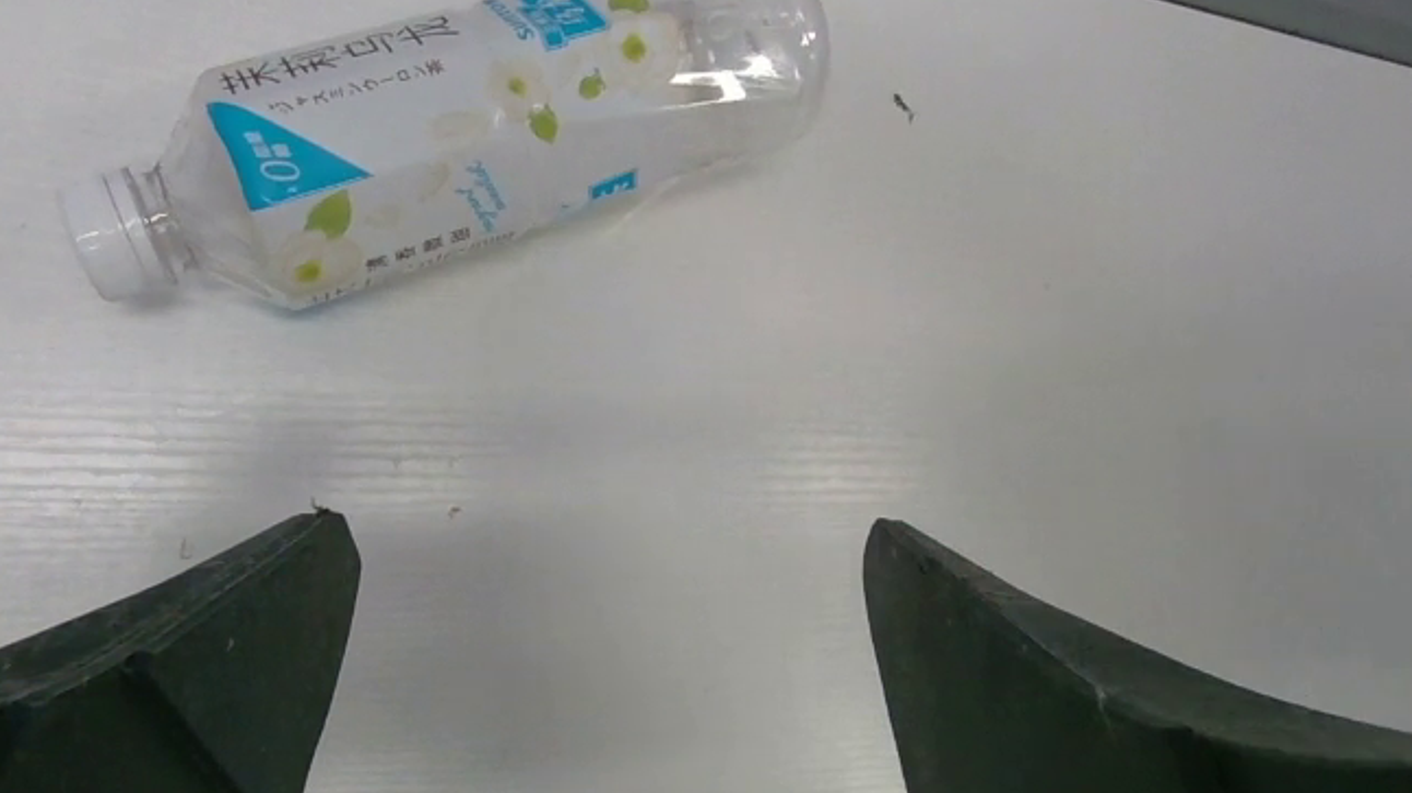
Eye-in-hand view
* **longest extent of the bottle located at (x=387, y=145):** 0.207 meters
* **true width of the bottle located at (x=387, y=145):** 0.060 meters
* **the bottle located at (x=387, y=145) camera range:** 0.229 meters
